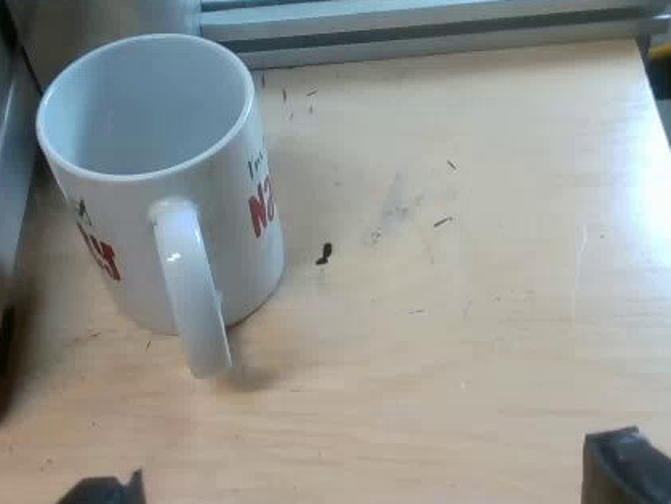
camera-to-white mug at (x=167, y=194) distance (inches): 13.8
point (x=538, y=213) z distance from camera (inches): 17.7
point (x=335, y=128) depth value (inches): 19.6
